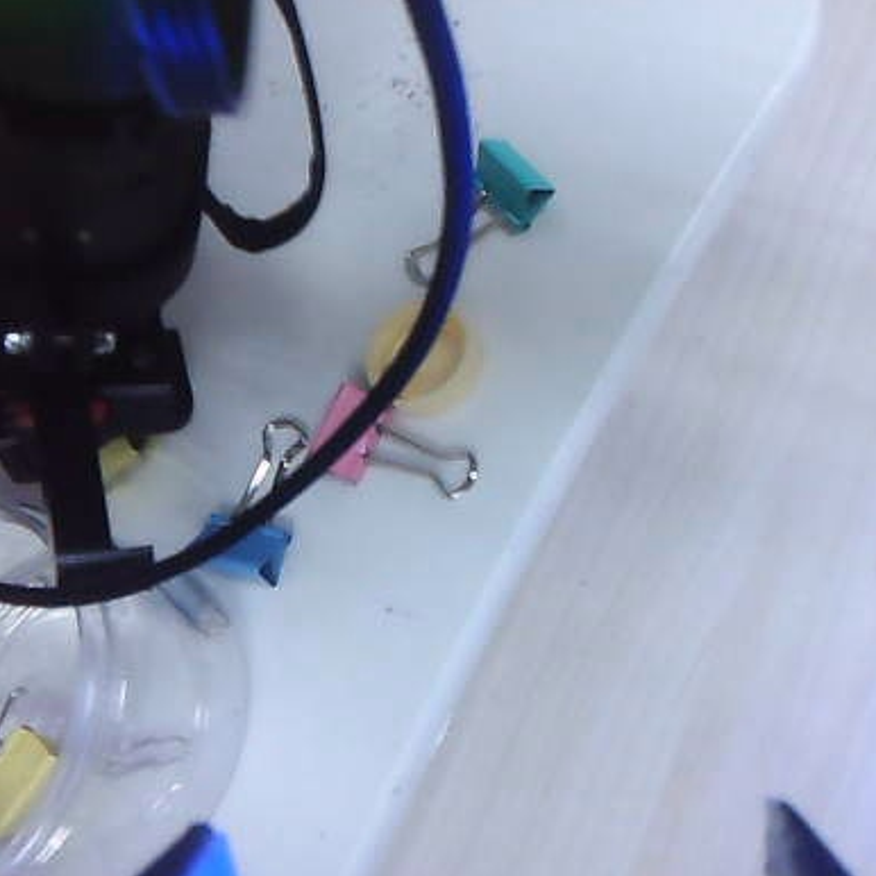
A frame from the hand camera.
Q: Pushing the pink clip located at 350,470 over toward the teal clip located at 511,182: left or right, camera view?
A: right
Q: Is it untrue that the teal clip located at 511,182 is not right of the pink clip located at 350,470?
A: yes
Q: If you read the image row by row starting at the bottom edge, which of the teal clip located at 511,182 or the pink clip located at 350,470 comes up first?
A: the pink clip
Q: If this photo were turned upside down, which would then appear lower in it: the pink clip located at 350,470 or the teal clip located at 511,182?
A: the teal clip
